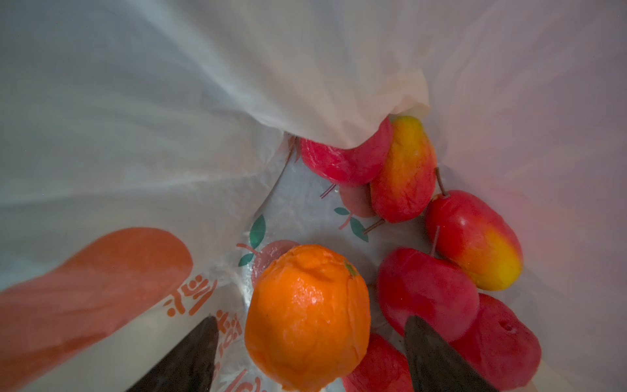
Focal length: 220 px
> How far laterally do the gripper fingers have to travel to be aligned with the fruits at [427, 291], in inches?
2.7 inches right.
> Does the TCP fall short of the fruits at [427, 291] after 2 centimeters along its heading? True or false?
True.
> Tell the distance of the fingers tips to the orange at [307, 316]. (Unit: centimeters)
0.8 centimeters.
